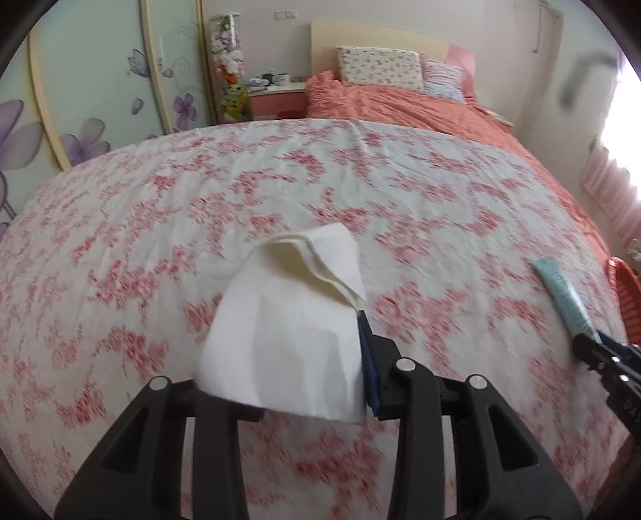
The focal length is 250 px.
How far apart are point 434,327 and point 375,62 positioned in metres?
1.977

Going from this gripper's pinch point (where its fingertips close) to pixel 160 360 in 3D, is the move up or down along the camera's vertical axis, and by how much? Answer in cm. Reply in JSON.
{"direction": "down", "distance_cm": 2.1}

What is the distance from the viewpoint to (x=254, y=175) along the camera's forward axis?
217 mm

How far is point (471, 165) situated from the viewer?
0.834 feet

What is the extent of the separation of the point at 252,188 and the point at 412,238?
0.455 ft

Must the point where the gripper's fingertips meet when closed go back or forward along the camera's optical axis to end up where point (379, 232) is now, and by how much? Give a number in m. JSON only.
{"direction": "forward", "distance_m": 0.041}

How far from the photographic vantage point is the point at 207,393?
0.061 metres

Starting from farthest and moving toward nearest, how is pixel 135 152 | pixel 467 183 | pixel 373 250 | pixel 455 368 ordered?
pixel 135 152
pixel 467 183
pixel 373 250
pixel 455 368

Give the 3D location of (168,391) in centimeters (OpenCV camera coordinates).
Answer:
(-4.9, 4.2, 6.1)

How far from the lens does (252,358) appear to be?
70mm

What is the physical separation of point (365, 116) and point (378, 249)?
110.3cm

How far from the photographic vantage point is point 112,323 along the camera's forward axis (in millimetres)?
119

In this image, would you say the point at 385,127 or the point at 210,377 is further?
the point at 385,127

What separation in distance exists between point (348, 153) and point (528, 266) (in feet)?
0.689

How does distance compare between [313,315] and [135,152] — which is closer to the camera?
[313,315]

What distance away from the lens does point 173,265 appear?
151 millimetres

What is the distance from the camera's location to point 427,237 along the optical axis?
6.72 inches

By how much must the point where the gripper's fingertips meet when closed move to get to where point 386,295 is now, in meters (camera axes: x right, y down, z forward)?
(0.040, -0.015, 0.010)

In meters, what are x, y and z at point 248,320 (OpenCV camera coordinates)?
(-0.023, 0.019, 0.076)

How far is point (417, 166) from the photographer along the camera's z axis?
235mm

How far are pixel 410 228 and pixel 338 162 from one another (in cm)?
10.6

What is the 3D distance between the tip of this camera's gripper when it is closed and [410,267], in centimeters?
7.0

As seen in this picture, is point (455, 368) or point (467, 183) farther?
point (467, 183)

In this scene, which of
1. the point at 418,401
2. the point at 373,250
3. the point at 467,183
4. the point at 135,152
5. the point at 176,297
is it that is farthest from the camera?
the point at 135,152

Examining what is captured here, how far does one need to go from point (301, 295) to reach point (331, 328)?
1.5cm

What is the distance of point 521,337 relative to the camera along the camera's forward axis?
0.118 m

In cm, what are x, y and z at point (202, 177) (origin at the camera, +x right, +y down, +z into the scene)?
(-11.7, -8.5, 21.9)
